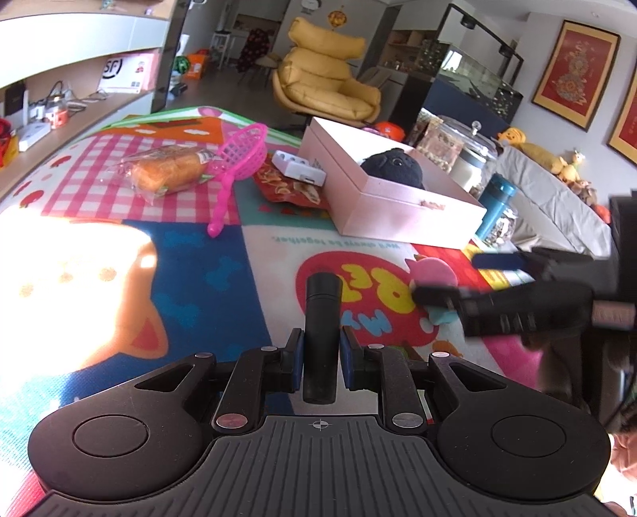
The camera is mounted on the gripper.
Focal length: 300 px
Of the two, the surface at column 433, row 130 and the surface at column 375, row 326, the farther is the surface at column 433, row 130.
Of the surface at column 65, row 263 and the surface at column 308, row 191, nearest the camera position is the surface at column 65, row 263.
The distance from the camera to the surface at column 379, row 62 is 156.7 inches.
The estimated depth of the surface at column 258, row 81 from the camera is 133.8 inches.
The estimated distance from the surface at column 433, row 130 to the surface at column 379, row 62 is 167.3 inches.
